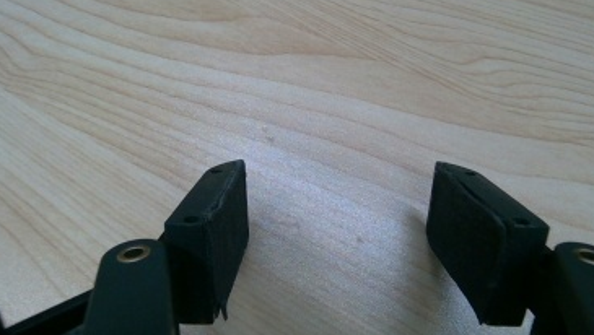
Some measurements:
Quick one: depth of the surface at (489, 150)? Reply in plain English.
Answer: Its depth is about 12.0 cm.
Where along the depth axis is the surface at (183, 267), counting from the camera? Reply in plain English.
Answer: Estimated at 6.6 cm.
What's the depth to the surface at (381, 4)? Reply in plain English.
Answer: Its depth is about 16.2 cm.
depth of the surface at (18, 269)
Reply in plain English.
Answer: Estimated at 10.3 cm.
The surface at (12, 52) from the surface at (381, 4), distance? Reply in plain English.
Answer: About 15.9 cm.
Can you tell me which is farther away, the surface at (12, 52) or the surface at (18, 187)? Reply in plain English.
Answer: The more distant is the surface at (12, 52).
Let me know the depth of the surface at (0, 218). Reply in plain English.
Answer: Around 11.2 cm.
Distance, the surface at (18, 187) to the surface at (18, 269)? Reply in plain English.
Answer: Somewhere around 2.9 cm.
